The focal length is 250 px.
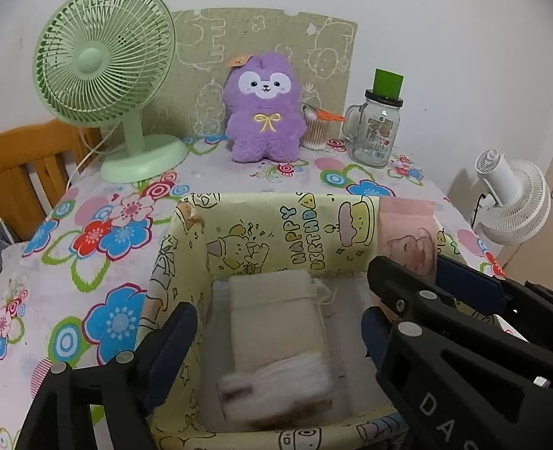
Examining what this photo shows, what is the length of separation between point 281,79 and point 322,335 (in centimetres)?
41.3

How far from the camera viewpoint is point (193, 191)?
0.356 metres

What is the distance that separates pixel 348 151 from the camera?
0.496 m

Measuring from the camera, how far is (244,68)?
0.397 meters

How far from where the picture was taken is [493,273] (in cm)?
26.6

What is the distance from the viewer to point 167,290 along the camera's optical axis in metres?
0.120

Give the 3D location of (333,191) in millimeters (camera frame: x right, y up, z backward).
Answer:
(86, 51, -377)

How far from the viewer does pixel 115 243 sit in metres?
0.265

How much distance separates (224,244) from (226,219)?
0.080 ft

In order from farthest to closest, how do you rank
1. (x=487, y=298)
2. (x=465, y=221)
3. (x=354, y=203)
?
(x=465, y=221)
(x=354, y=203)
(x=487, y=298)

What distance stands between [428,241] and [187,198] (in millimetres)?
157

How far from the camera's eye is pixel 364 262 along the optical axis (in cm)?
21.7

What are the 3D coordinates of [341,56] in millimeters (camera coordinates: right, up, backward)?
(137, 361, -444)

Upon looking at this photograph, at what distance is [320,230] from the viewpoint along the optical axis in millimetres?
194

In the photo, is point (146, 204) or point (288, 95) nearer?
point (146, 204)

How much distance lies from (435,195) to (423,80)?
0.316m

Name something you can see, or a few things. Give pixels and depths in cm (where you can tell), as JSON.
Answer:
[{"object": "glass mug jar", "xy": [376, 131]}, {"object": "cotton-swab tub", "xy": [316, 131], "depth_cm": 46.9}, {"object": "yellow cartoon-print fabric box", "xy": [184, 247], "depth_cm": 15.6}, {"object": "folded cream cloth", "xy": [275, 317], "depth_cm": 17.5}, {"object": "green desk fan", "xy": [106, 70], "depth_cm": 22.0}, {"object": "purple plush toy", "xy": [265, 111], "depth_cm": 39.4}]
